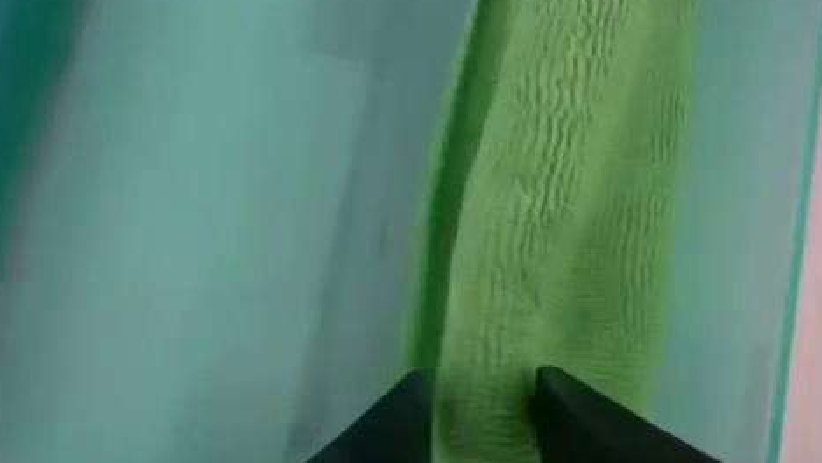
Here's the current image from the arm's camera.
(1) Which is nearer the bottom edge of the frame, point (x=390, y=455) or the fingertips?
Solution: point (x=390, y=455)
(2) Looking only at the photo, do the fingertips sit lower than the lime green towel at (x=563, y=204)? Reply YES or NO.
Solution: YES
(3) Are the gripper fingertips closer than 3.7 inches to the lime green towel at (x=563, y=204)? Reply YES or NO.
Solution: YES
